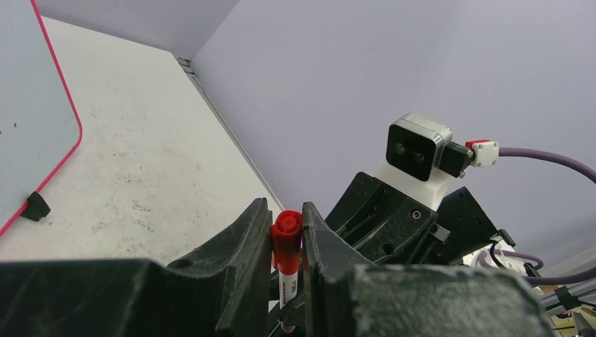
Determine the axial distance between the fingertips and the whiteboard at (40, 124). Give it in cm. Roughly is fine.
19 cm
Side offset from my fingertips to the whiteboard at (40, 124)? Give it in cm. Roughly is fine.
30 cm left
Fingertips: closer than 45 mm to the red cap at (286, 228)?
Yes
